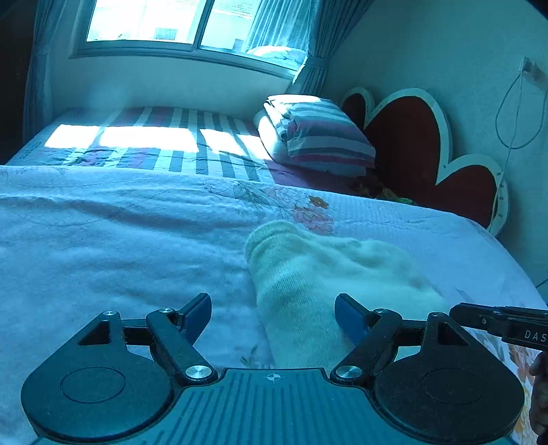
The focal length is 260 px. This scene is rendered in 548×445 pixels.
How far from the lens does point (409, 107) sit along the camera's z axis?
113.6cm

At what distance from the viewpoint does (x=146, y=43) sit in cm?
112.3

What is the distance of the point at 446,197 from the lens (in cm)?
97.6

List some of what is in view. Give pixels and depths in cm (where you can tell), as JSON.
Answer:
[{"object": "striped sheet", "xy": [178, 144], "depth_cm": 104.8}, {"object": "pale floral bedspread", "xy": [102, 246], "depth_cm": 18.1}, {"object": "folded striped quilt", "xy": [318, 136], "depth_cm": 110.8}, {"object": "cream knit garment", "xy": [308, 274]}, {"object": "cord", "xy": [513, 116]}, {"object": "red heart-shaped headboard", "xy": [411, 144], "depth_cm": 116.0}]

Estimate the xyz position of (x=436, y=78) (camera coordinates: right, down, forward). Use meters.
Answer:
(0.877, -0.867, 0.991)

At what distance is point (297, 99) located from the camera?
1312 millimetres

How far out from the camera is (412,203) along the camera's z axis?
1.157 m

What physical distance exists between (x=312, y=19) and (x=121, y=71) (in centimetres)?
128.3

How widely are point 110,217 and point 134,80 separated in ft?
5.221

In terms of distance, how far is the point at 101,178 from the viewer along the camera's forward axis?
25.3 centimetres

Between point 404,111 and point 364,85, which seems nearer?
point 404,111

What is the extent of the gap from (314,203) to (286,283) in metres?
0.215

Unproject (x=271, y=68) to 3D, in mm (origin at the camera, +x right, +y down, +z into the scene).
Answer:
(-24, -1155, 1478)

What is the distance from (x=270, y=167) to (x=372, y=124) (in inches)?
31.62

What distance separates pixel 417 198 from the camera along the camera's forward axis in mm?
1143

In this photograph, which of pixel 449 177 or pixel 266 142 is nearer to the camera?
pixel 449 177

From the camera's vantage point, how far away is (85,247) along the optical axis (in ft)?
0.572

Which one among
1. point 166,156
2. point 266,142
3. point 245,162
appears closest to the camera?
point 166,156
